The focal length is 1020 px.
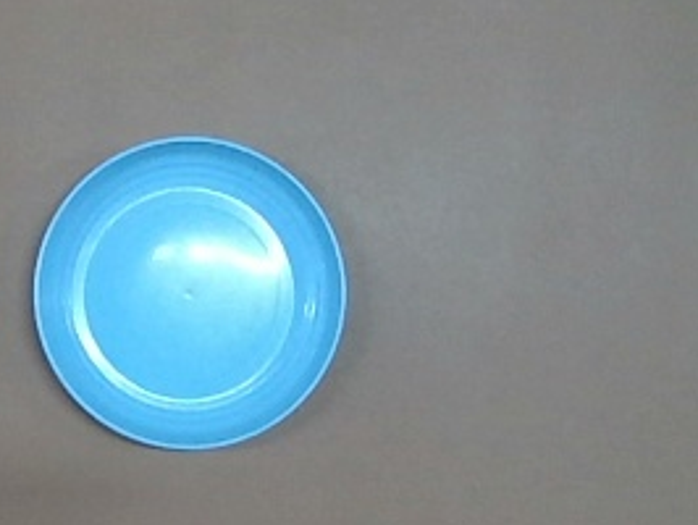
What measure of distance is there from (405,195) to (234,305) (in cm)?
13.4

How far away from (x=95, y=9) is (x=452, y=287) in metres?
0.30

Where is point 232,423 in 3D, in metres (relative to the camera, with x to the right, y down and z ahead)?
(-0.075, 0.103, 0.642)

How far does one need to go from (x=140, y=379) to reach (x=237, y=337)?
69 millimetres

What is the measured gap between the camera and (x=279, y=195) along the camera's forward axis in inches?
25.97

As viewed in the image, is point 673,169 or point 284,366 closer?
point 284,366

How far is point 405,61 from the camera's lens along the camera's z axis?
0.69 m

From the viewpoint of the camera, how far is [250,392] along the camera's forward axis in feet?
2.14

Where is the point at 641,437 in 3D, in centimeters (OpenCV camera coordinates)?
(19.2, 11.7, 71.0)

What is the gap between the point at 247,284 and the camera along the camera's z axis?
661 mm

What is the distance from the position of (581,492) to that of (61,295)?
0.37 meters

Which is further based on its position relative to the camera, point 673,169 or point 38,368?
point 673,169

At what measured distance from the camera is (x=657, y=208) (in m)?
0.72

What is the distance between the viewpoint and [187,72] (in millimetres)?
667

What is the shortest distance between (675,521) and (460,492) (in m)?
0.15

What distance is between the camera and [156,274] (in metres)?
0.65

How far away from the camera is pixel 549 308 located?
0.70 meters

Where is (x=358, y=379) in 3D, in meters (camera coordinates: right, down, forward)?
(0.005, 0.077, 0.677)

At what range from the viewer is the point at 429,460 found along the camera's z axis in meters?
0.68

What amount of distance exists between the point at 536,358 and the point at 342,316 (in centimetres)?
13.9
